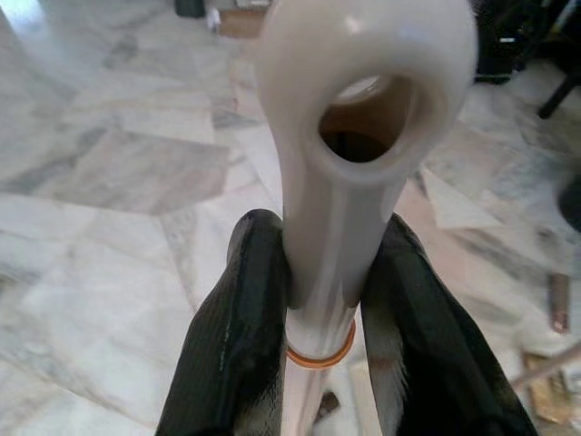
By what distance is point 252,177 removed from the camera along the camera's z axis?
3.582ft

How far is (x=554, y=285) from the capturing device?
95.2cm

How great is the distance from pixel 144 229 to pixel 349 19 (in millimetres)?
966

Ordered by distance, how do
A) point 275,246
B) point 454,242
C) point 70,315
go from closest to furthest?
point 275,246, point 70,315, point 454,242

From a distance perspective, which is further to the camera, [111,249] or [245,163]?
[245,163]

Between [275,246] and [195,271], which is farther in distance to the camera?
[195,271]

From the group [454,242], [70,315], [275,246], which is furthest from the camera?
[454,242]

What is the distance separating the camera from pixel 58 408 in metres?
0.713

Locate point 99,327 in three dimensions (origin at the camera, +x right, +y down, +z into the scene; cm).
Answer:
(-43.1, 24.3, 81.0)

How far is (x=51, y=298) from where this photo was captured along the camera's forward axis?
83.7cm

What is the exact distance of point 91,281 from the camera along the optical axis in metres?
0.864

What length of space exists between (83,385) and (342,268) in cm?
86.2

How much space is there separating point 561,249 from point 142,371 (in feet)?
3.702

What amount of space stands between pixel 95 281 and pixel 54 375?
208 mm

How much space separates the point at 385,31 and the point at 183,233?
934 mm

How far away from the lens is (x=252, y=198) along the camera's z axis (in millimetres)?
1046

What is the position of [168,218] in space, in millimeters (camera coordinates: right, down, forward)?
(-336, 4, 980)

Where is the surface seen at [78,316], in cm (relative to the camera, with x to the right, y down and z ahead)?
(-48.3, 22.2, 82.0)

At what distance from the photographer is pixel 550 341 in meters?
0.877

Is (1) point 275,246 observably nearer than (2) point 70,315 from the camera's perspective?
Yes

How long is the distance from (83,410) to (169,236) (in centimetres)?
40.9

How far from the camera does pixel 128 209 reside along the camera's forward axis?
3.228ft

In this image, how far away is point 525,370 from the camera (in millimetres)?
830
